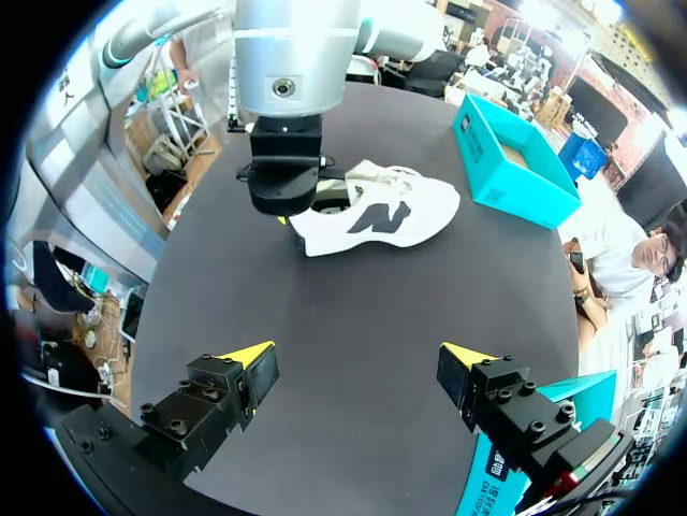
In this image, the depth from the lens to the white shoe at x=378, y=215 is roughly 32.1 cm.
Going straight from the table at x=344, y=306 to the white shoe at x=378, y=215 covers 14.5 cm.
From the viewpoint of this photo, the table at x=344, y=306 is 33.6 cm away.
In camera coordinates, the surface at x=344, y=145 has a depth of 49.4 cm.
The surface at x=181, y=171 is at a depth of 130.5 cm.
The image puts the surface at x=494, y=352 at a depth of 32.2 cm.
